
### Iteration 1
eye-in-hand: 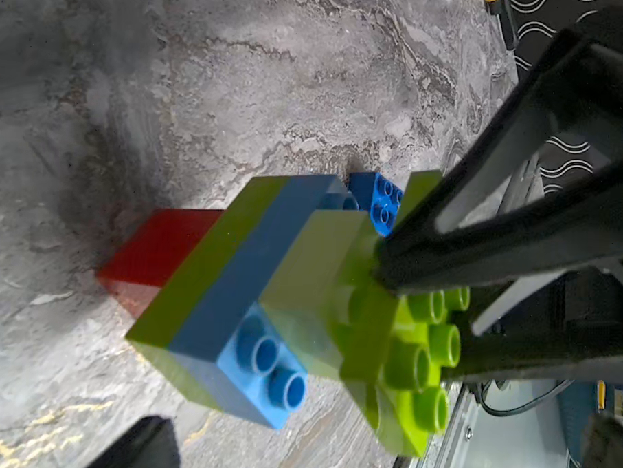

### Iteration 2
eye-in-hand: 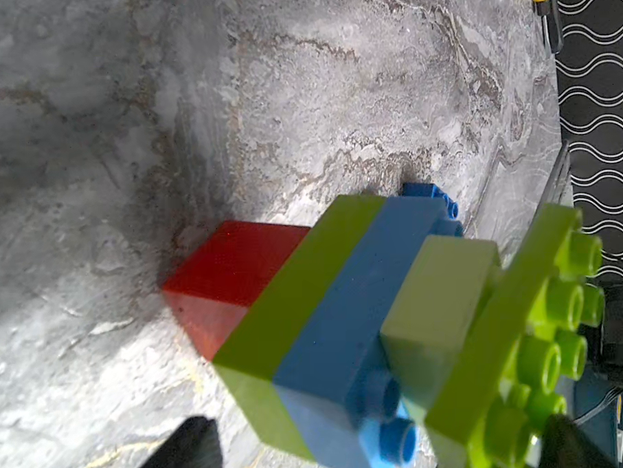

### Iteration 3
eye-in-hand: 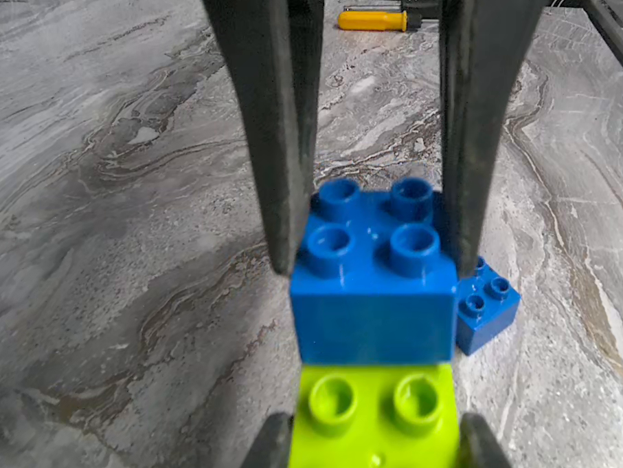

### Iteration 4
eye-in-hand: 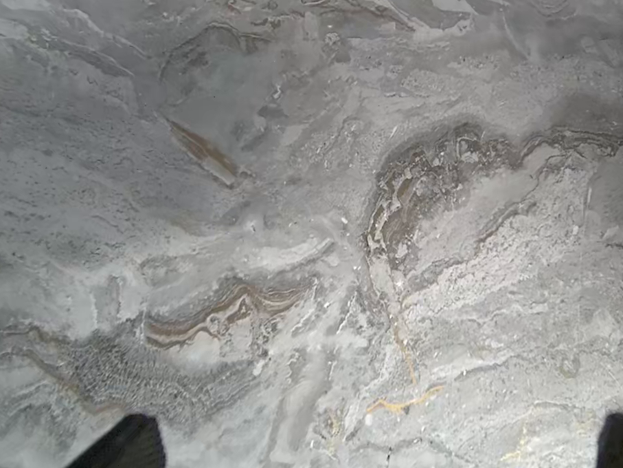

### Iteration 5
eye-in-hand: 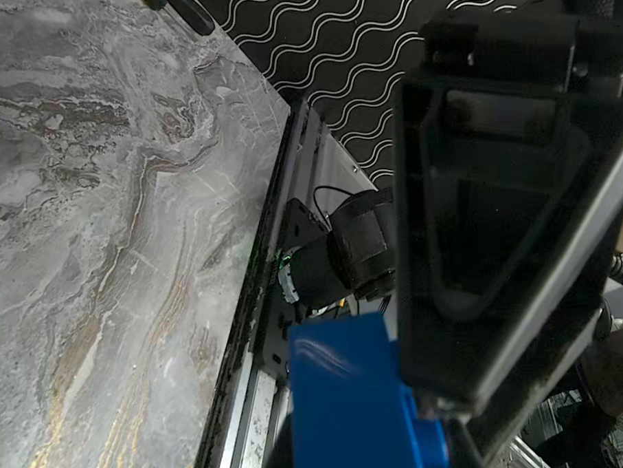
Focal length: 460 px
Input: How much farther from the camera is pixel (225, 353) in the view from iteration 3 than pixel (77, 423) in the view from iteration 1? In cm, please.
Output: 6.0 cm
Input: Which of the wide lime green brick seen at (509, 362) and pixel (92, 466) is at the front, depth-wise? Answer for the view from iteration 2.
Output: The wide lime green brick seen at (509, 362)

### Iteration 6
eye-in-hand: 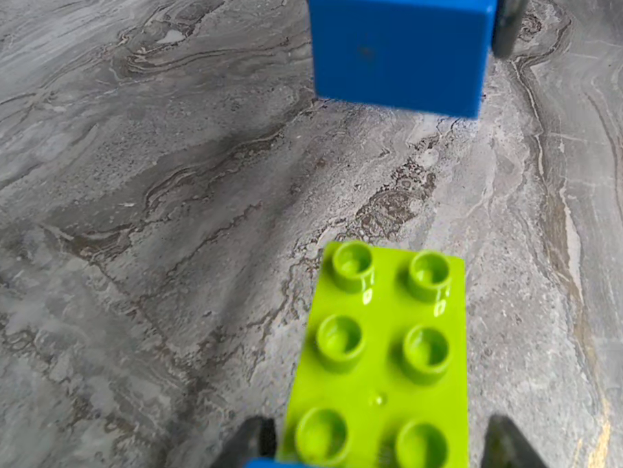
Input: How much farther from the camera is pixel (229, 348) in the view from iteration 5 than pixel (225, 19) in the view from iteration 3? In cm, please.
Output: 33.6 cm
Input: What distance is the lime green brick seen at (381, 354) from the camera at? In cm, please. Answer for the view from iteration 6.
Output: 8.9 cm
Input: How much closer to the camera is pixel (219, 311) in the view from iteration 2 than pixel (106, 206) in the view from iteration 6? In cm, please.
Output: 13.0 cm
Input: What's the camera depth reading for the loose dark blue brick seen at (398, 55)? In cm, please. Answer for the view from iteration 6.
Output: 8.7 cm
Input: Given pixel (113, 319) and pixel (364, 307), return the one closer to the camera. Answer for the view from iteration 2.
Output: Pixel (364, 307)
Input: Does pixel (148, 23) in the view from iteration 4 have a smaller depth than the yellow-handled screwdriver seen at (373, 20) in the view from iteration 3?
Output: Yes
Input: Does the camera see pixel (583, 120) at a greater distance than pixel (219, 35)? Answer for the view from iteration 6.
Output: No
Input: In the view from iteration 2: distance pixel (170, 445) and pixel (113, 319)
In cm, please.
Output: 6.1 cm
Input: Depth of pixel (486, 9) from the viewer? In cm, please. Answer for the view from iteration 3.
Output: 7.0 cm
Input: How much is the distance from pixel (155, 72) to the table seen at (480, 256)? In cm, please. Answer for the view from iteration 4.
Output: 21.3 cm
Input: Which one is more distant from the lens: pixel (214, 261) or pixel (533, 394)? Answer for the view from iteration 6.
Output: Pixel (214, 261)
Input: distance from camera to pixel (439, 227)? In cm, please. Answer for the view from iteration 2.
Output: 12.2 cm
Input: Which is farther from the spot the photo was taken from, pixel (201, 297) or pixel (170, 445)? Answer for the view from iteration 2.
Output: Pixel (201, 297)
